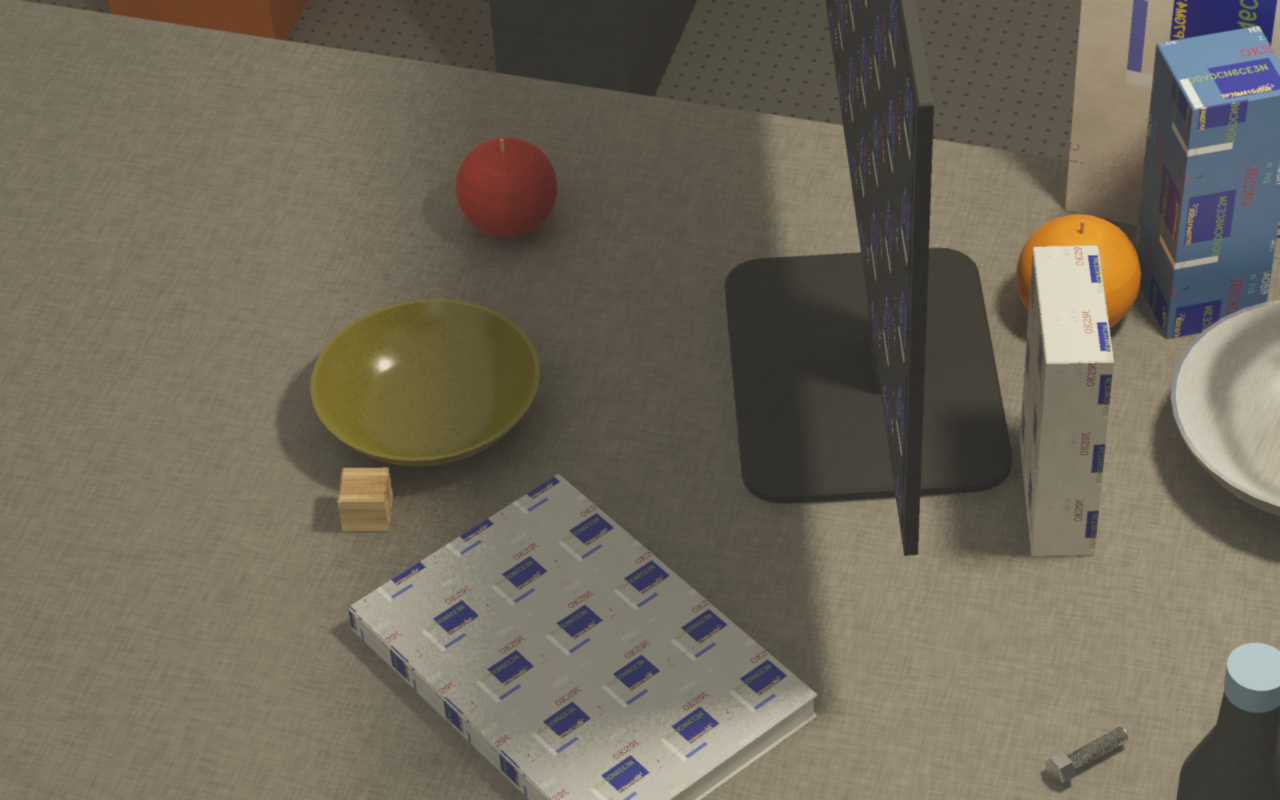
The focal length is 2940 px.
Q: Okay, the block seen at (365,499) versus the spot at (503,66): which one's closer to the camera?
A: block seen at (365,499)
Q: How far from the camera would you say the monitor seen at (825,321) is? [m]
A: 1.94
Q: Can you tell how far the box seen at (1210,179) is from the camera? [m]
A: 1.83
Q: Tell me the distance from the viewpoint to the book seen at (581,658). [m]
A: 1.73
